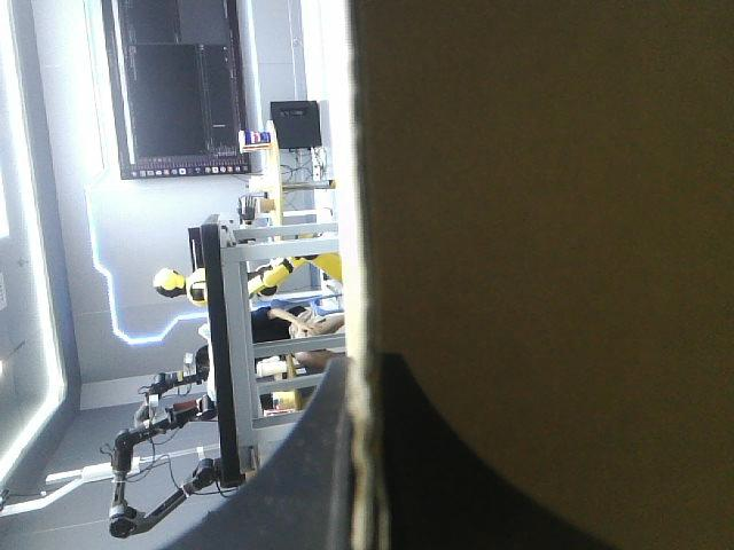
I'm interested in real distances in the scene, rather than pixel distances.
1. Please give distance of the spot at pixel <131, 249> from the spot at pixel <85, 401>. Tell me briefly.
Around 1.56 m, point to point.
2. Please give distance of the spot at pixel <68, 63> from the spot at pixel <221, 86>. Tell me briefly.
Around 1.40 m, point to point.
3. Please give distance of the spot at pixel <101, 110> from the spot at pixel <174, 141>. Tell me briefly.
Around 0.71 m, point to point.
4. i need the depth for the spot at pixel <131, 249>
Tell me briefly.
About 5.63 m from the camera.
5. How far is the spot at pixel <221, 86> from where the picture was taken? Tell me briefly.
Maybe 5.77 m.
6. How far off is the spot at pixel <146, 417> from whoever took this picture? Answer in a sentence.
I'd estimate 1.88 m.
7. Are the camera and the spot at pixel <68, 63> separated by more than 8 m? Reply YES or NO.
NO
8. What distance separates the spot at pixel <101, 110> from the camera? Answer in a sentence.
The spot at pixel <101, 110> sits about 5.50 m away.
